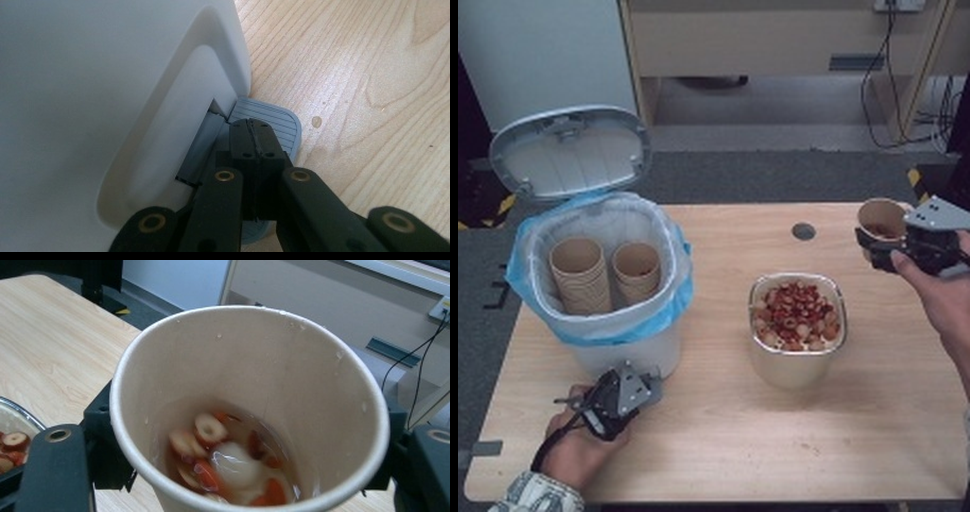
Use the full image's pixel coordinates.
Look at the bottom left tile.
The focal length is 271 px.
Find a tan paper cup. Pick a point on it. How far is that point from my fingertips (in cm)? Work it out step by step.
Where the fingertips would meet: pixel (229, 383), depth ≈ 11.2 cm
Tan paper cup: pixel (250, 405), depth ≈ 12.9 cm
Forward = object depth − fingertip depth = 12.9 − 11.2 = 1.7 cm
Right of the fingertips ≈ 1.2 cm
Down from the fingertips ≈ 1.2 cm
Total distance = √(forward² + right² + down²) = √(1.7² + 1.2² + 1.2²) = 2.4 cm
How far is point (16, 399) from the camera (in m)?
0.34
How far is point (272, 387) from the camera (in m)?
0.12
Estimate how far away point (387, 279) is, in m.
1.12
